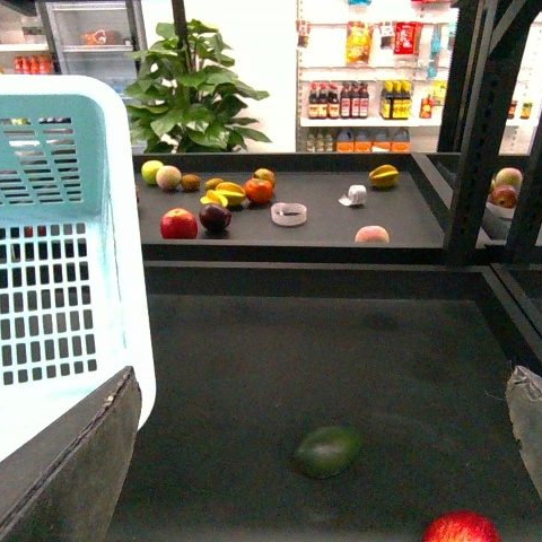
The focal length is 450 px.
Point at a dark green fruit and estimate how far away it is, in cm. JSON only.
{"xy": [328, 451], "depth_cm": 55.0}
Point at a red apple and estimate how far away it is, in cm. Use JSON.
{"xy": [180, 225], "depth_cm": 110.1}
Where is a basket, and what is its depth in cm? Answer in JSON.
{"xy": [32, 315], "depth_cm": 44.9}
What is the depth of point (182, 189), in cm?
147.0
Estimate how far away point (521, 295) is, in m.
0.804
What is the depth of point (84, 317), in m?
0.465
